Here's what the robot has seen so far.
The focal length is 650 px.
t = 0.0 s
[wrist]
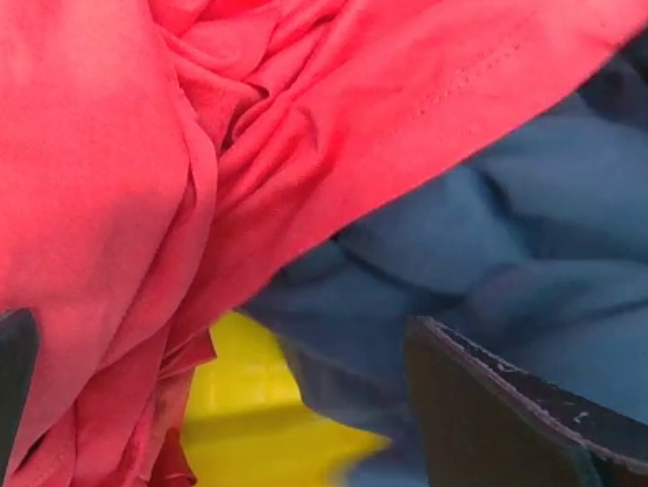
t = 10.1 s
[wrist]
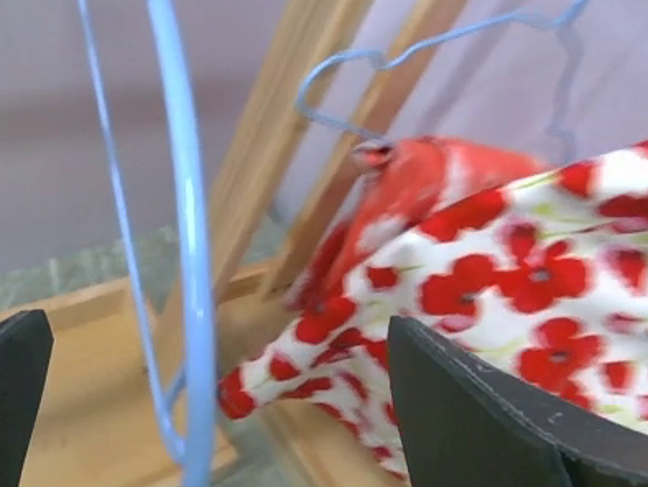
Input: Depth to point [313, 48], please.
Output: 373 mm or so.
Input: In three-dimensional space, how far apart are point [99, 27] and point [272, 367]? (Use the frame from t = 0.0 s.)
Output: Approximately 195 mm.
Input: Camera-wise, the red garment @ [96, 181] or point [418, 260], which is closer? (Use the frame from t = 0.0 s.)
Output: The closer one is the red garment @ [96, 181].
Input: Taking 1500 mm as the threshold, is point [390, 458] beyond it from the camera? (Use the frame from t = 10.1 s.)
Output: No
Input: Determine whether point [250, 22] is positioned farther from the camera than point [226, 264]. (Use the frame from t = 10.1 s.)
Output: Yes
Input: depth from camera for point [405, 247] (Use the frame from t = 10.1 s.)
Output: Estimated at 415 mm.
